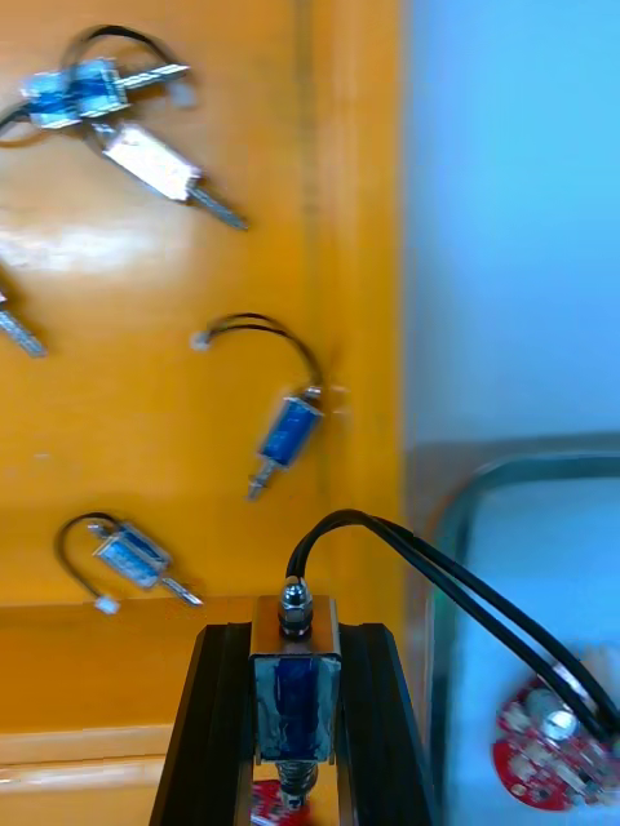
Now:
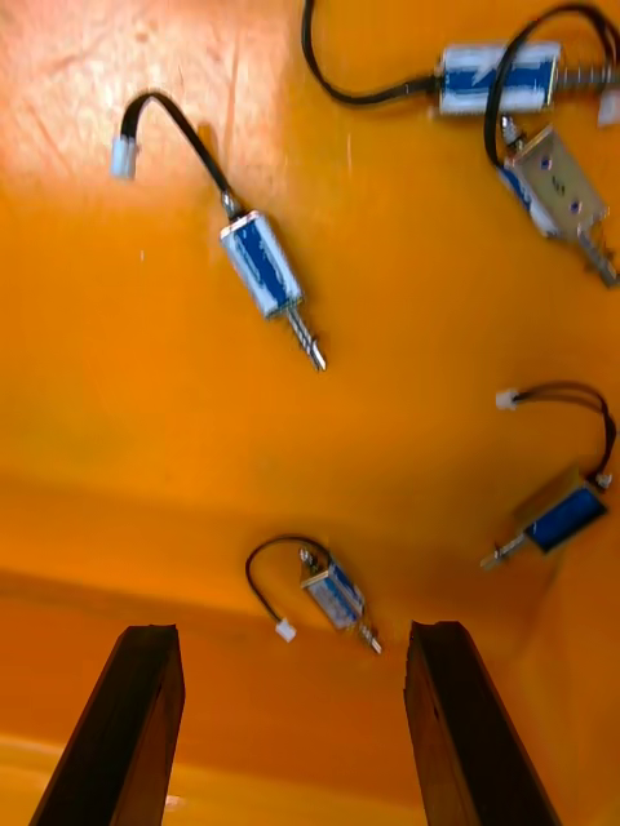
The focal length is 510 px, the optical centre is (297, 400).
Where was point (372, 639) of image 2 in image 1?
[186, 592]
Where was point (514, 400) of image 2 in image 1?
[207, 342]
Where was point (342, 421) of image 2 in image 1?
[87, 399]
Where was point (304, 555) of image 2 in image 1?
[92, 528]
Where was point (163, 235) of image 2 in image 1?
out of view
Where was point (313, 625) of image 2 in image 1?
[137, 596]
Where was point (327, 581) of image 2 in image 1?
[118, 545]
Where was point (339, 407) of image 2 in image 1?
[79, 388]
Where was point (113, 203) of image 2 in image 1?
out of view
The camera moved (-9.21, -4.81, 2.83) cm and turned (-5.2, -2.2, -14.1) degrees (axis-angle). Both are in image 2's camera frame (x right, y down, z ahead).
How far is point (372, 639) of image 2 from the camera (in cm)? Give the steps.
Match in image 1: (186, 592)
Lens distortion: small
With the camera's turn undone = (186, 592) rotated by (5.2, 2.2, 14.1) degrees = (173, 511)
Disparity in x = 173 - 372 = -199 px
Pixels from centre = 173 - 297 = -124 px
Depth = (focal length * move right - pixels from centre * move ahead) / disparity = (510 * (-9.21) - (-124) * 2.83) / (-199) = (-4697.1 - (-350.92)) / (-199) = -4346.18 / (-199) = 21.8 cm
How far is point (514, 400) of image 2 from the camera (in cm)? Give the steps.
Match in image 1: (207, 342)
Lens distortion: small
With the camera's turn undone = (207, 342) rotated by (5.2, 2.2, 14.1) degrees = (248, 277)
Disparity in x = 248 - 514 = -266 px
Pixels from centre = 248 - 297 = -49 px
Depth = (focal length * move right - pixels from centre * move ahead) / disparity = (510 * (-9.21) - (-49) * 2.83) / (-266) = (-4697.1 - (-138.67)) / (-266) = -4558.43 / (-266) = 17.1 cm
